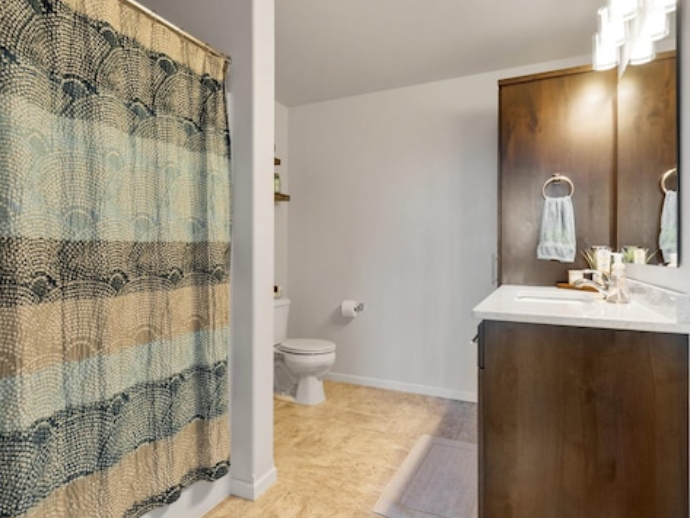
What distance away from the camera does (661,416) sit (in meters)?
1.33

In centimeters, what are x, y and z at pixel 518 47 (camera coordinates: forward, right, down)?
(265, 104, -127)

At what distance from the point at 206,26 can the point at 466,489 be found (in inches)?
93.1

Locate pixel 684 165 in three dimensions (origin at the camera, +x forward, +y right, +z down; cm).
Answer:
(134, 101, -28)

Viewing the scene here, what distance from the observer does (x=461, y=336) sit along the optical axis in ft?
10.3

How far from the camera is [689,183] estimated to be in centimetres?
131

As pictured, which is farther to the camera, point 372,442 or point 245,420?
point 372,442

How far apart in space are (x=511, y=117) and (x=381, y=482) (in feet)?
6.79

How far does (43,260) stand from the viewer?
1.14 m

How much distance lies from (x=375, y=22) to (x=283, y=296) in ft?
7.22

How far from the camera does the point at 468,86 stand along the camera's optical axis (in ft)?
10.1

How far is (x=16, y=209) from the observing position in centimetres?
108

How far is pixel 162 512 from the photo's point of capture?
158cm

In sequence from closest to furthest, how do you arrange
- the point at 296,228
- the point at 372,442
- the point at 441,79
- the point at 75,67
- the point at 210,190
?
the point at 75,67, the point at 210,190, the point at 372,442, the point at 441,79, the point at 296,228

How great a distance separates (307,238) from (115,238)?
234 centimetres

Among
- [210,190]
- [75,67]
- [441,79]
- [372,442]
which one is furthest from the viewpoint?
[441,79]

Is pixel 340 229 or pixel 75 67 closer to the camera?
pixel 75 67

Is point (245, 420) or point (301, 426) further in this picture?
point (301, 426)

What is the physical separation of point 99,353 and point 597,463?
1.56 m

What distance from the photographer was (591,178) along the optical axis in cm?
240

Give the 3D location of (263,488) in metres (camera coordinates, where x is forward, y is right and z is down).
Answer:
(1.92, -0.36, 1.00)

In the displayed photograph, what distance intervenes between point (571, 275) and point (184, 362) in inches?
76.5

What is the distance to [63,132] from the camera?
1.21 m
